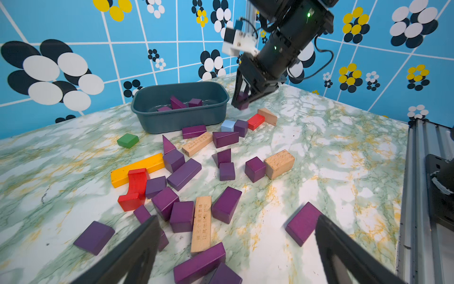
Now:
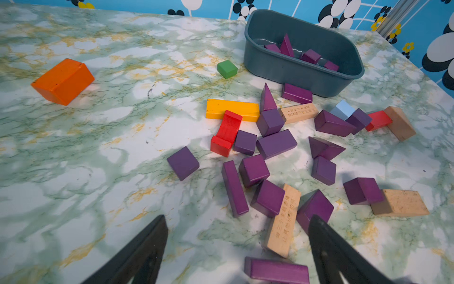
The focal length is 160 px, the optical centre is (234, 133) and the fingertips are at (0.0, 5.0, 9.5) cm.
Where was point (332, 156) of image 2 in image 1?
[229, 158]
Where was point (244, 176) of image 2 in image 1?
[160, 213]
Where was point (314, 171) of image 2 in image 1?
[220, 176]
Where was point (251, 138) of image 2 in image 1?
[161, 180]
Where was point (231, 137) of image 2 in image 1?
[141, 189]
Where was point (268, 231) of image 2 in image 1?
[191, 240]
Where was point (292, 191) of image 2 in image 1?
[203, 199]
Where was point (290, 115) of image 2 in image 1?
[191, 147]
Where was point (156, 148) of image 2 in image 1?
[60, 243]
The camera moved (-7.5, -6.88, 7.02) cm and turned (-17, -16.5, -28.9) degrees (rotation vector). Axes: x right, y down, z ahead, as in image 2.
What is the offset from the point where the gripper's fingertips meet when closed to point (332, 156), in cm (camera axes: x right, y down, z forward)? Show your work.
In image 1: (229, 158)
Lens distortion: small
Corrected for the turn = (229, 158) rotated by (17, 16.5, 28.9) degrees = (274, 118)
Disparity in x = 274 - 332 = -58 px
Pixels from centre = 274 - 234 = 40 px
Depth = (focal length · move right - pixels from centre · move ahead) / disparity = (160 · (-7.5) - 40 · 7.02) / (-58) = (-1200 - 280.8) / (-58) = -1480.8 / (-58) = 25.5 cm
Right of the camera ≈ 15.7 cm
Down from the camera ≈ 3.5 cm
From the fingertips = (right, down, depth) - fingertips = (15.7, 3.5, 25.5) - (0.0, 5.0, 9.5) = (15.7, -1.5, 16.0) cm
Between the fingers? no
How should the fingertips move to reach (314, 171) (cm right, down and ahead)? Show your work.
In image 1: (220, 176)
Lens distortion: small
Corrected for the turn = (220, 176) rotated by (17, 16.5, 28.9) degrees = (258, 129)
Disparity in x = 258 - 314 = -56 px
Pixels from centre = 258 - 234 = 24 px
Depth = (focal length · move right - pixels from centre · move ahead) / disparity = (160 · (-7.5) - 24 · 7.02) / (-56) = (-1200 - 168.48) / (-56) = -1368.48 / (-56) = 24.4 cm
Right of the camera ≈ 12.2 cm
Down from the camera ≈ 5.6 cm
From the fingertips = (right, down, depth) - fingertips = (12.2, 5.6, 24.4) - (0.0, 5.0, 9.5) = (12.2, 0.6, 14.9) cm
Between the fingers? no
